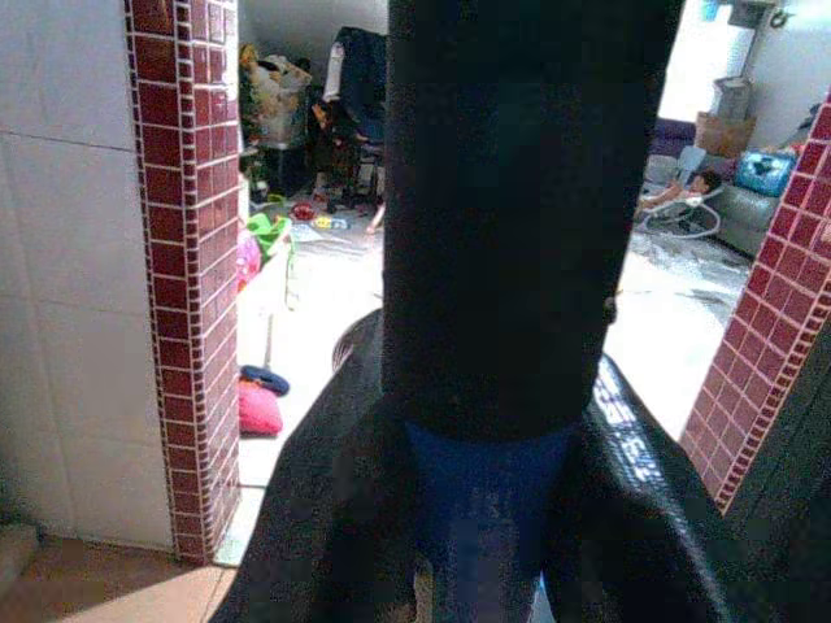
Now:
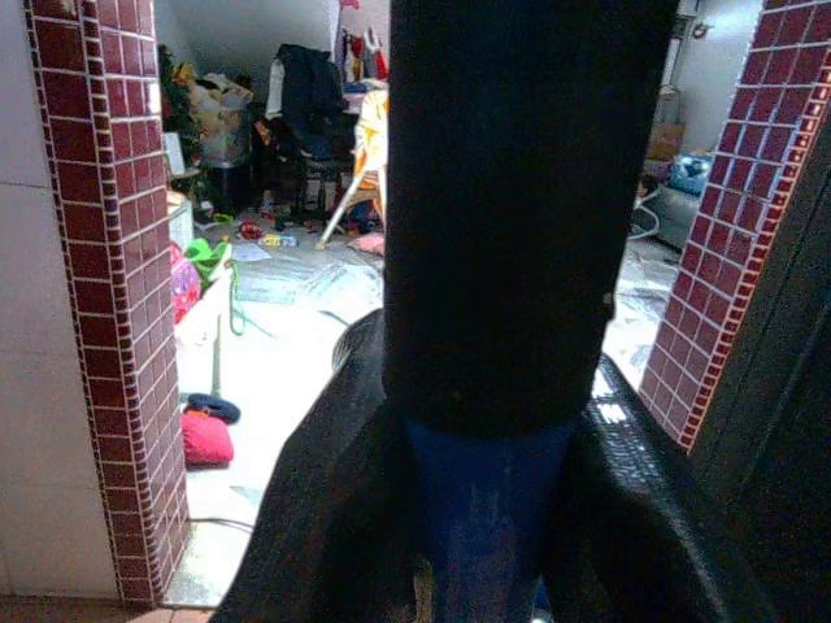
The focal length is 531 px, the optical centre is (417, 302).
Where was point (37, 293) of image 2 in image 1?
[115, 253]
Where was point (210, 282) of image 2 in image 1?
[269, 256]
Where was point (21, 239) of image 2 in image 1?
[105, 200]
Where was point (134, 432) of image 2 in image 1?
[197, 394]
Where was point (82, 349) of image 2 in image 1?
[154, 310]
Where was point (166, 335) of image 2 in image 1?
[229, 303]
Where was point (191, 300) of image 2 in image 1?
[251, 272]
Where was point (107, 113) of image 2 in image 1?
[191, 78]
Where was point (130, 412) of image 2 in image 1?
[195, 373]
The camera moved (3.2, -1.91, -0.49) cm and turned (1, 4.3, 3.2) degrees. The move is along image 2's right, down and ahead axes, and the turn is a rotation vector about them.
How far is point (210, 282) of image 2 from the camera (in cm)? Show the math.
Match in image 1: (269, 256)
Lens distortion: small
With the camera's turn undone = (269, 256) rotated by (-1, -4.3, -3.2) degrees = (223, 274)
Disparity in x = 223 - 210 = 13 px
Pixels from centre = 223 - 417 = -194 px
Depth = (focal length · move right - pixels from centre · move ahead) / disparity = (531 · 3.2 - (-194) · (-0.49)) / 13 = (1699.2 - 95.06) / 13 = 1604.14 / 13 = 123.4 cm
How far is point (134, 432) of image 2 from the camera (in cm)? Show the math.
Match in image 1: (197, 394)
Lens distortion: small
With the camera's turn undone = (197, 394) rotated by (-1, -4.3, -3.2) degrees = (154, 421)
Disparity in x = 154 - 134 = 20 px
Pixels from centre = 154 - 417 = -263 px
Depth = (focal length · move right - pixels from centre · move ahead) / disparity = (531 · 3.2 - (-263) · (-0.49)) / 20 = (1699.2 - 128.87) / 20 = 1570.33 / 20 = 78.5 cm
